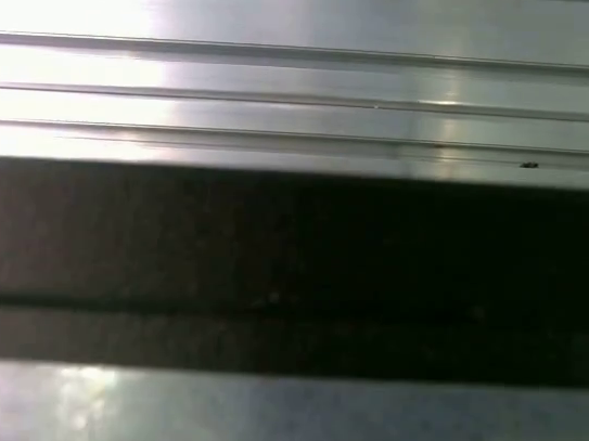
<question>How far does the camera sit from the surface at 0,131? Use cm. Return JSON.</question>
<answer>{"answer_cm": 20.2}</answer>
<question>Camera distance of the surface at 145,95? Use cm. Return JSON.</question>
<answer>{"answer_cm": 20.4}</answer>
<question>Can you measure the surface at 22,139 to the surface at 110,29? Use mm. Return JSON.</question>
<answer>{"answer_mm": 66}</answer>
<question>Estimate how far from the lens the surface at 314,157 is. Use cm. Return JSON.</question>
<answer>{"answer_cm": 20.5}</answer>
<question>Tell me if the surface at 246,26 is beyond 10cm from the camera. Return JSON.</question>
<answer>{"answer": true}</answer>
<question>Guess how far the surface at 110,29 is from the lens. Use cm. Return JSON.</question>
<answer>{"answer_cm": 20.0}</answer>
